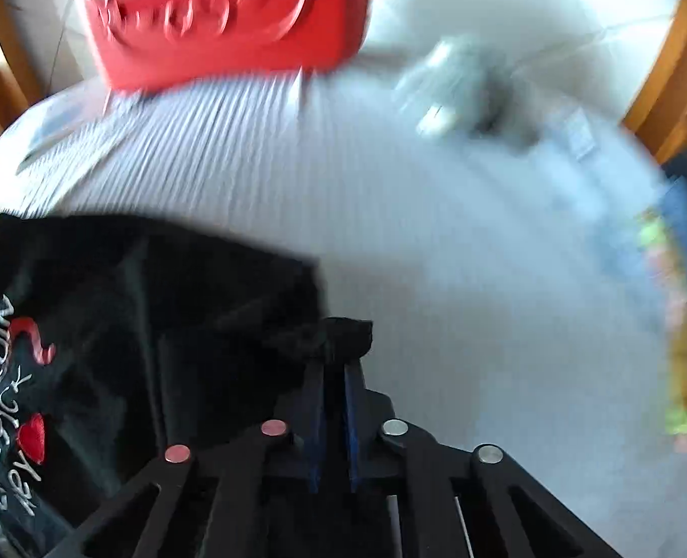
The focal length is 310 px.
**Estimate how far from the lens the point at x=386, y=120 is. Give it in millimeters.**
approximately 245 mm

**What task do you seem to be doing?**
Picking up or folding a black cloth

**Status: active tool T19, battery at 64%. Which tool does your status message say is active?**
T19

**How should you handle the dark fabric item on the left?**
Pinch it gently by an edge and lift it slowly so it doesn't bunch up or snag.

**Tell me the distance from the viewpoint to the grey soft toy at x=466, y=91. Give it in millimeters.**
approximately 196 mm

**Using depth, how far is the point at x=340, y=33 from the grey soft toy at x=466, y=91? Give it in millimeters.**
approximately 116 mm

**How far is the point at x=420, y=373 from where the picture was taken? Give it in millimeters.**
approximately 156 mm

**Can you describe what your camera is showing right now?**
A gripper is at the corner of a black cloth with white lettering and red designs, lying on a pale surface with a red object and a blurry grey item near the far edge.

